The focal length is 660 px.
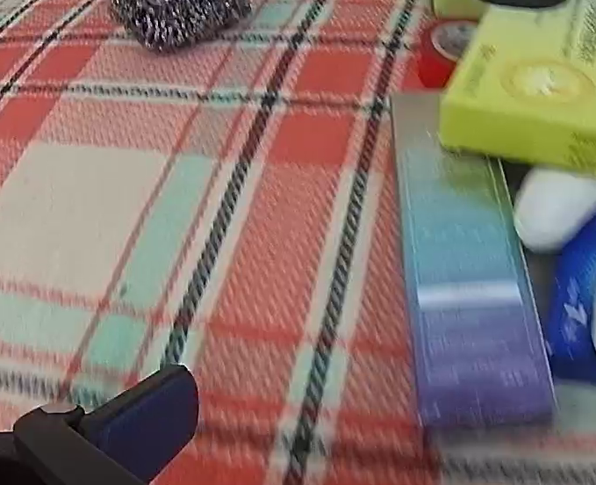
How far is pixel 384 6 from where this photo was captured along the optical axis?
344 millimetres

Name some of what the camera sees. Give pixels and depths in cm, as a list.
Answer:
- purple box [470,285]: 19.5 cm

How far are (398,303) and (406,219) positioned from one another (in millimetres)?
29

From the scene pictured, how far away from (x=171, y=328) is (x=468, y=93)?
134 millimetres

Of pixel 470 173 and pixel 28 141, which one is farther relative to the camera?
pixel 28 141

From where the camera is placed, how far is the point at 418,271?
0.20 meters

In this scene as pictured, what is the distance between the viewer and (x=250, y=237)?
249 millimetres

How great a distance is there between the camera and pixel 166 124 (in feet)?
0.98

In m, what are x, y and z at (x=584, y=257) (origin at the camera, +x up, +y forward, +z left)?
(-0.006, 0.197, -0.092)

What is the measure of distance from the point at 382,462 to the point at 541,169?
115 millimetres

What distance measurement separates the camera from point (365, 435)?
191 millimetres

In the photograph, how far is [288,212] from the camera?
0.26 meters

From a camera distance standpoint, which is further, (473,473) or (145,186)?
(145,186)

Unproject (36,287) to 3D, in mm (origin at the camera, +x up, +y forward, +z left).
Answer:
(-18, 242, 103)

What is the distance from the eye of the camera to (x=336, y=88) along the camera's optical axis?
0.989 ft

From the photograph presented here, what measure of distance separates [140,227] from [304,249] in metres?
0.07

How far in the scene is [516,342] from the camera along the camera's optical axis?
0.18 metres

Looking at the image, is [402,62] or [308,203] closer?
[308,203]
